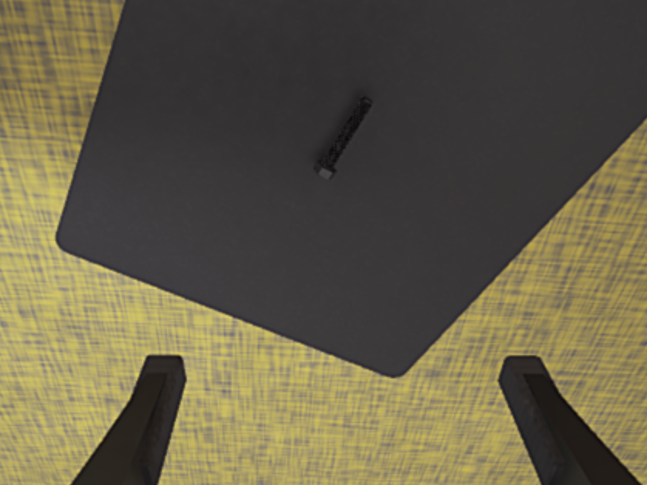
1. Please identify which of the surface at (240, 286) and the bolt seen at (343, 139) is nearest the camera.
the bolt seen at (343, 139)
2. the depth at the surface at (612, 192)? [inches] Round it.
About 9 inches.
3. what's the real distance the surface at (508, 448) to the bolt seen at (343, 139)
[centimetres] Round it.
About 28 centimetres apart.
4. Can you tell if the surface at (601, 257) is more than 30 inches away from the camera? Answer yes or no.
no
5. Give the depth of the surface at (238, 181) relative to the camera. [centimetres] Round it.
23 centimetres.
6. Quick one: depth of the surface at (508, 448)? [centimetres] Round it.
36 centimetres from the camera.
